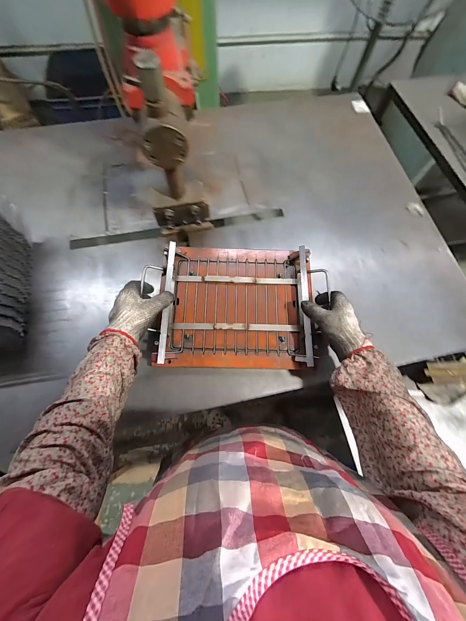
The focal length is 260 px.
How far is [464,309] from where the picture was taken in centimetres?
53.0

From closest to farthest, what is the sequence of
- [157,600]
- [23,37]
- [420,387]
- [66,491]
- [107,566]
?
[157,600]
[107,566]
[66,491]
[420,387]
[23,37]

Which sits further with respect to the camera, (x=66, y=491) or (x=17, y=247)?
(x=17, y=247)

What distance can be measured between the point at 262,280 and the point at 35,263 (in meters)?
0.49

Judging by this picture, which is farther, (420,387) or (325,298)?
(420,387)

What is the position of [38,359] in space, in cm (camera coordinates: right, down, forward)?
(-37.5, 9.3, 51.1)

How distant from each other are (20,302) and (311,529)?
605 mm

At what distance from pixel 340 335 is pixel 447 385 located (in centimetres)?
43.5

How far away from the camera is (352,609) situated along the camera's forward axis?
0.572 ft

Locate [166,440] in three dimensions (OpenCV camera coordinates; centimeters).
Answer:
(-30.1, 58.9, 121.4)

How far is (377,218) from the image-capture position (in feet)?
1.99

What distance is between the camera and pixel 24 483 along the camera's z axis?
269mm

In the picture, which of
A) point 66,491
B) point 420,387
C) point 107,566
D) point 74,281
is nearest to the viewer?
point 107,566

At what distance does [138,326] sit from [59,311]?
0.24 meters

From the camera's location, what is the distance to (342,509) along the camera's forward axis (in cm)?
23.2

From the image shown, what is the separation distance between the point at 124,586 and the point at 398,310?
0.59 meters

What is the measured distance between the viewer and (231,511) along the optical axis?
219 mm

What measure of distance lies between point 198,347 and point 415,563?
37.8 centimetres

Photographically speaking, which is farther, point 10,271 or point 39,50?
point 39,50

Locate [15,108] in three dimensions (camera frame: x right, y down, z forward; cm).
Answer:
(-147.9, -138.2, 174.3)

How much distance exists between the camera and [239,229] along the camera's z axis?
2.007 feet

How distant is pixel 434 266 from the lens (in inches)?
22.34

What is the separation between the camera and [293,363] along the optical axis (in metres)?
0.49
